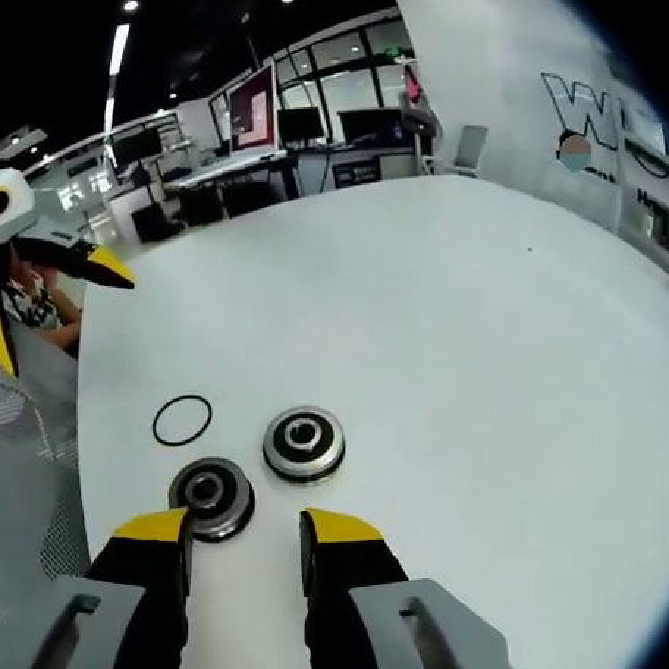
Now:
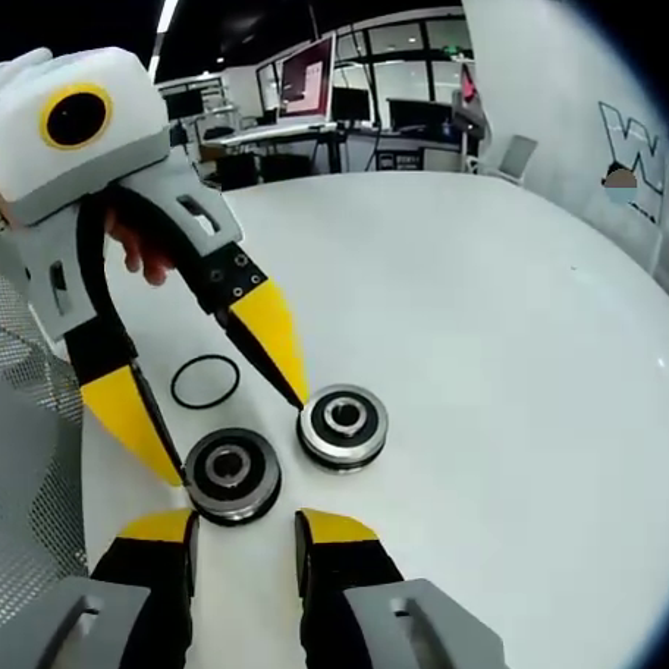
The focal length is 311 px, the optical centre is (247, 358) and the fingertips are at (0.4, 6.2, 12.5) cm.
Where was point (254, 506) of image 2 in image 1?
[231, 522]
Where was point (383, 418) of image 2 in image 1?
[338, 432]
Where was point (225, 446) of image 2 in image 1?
[201, 474]
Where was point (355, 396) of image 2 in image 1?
[311, 416]
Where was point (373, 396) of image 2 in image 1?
[327, 413]
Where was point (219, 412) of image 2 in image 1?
[195, 446]
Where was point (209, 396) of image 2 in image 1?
[185, 433]
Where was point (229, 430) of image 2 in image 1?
[204, 460]
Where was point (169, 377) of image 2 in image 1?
[150, 420]
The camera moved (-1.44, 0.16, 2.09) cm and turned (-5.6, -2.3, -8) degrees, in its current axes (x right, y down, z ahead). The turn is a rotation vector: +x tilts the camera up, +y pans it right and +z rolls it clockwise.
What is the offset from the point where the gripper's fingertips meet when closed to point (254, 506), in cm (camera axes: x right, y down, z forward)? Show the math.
In image 1: (231, 522)
Lens distortion: too large to triangulate
Depth ≈ 11.5 cm
Right of the camera ≈ 0.3 cm
Down from the camera ≈ 5.9 cm
Offset = (right, down, depth) − fingertips = (0.3, 5.9, 11.5) − (0.4, 6.2, 12.5) = (-0.1, -0.3, -1.0) cm
Would closing now pinch that exact spot? yes
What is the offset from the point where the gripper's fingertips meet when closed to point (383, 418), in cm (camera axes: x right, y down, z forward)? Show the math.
In image 1: (338, 432)
Lens distortion: too large to triangulate
Depth ≈ 13.1 cm
Right of the camera ≈ 6.2 cm
Down from the camera ≈ 2.8 cm
Offset = (right, down, depth) − fingertips = (6.2, 2.8, 13.1) − (0.4, 6.2, 12.5) = (5.8, -3.4, 0.6) cm
Would closing now pinch that exact spot? no
